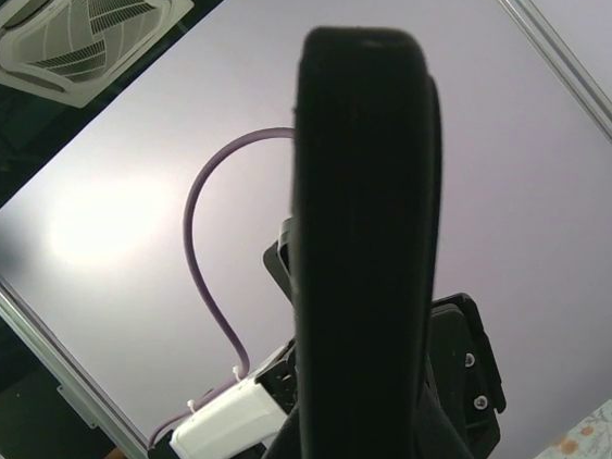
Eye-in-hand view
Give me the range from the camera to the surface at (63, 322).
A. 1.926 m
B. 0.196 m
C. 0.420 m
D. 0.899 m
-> D
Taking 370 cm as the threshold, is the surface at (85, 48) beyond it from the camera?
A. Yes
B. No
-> B
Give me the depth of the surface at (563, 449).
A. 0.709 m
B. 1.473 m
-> A
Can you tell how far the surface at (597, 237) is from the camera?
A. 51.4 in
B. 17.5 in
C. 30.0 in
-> C
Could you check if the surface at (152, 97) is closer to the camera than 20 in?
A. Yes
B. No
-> B
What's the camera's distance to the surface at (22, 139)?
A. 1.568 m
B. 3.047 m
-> B
